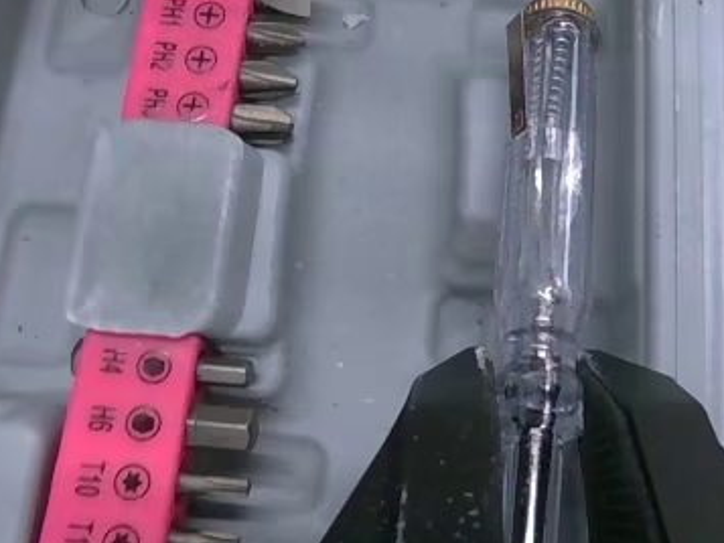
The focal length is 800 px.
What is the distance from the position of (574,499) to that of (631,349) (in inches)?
0.92

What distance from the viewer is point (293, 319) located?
12.1 cm

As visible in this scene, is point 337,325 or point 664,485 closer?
point 664,485

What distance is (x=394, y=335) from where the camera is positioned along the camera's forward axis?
0.390ft

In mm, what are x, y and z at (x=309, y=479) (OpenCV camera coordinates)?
(-7, 30, 114)

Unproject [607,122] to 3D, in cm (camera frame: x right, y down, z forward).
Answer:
(3.8, -2.3, 12.2)

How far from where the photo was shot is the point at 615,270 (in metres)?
0.115

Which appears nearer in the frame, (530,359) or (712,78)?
(530,359)

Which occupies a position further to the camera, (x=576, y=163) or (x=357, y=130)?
(x=357, y=130)

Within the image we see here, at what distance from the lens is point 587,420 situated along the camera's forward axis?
0.091m

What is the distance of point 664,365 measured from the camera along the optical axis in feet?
0.346

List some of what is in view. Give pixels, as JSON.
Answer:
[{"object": "clear-handled screwdriver", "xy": [534, 185]}]

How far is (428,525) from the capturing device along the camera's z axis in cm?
6.3

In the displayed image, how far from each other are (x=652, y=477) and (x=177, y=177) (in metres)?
0.082

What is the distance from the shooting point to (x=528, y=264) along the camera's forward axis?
102 millimetres

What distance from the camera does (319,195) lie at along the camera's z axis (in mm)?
127

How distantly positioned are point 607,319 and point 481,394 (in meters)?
0.038

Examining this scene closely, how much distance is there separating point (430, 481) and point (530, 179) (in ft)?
0.173
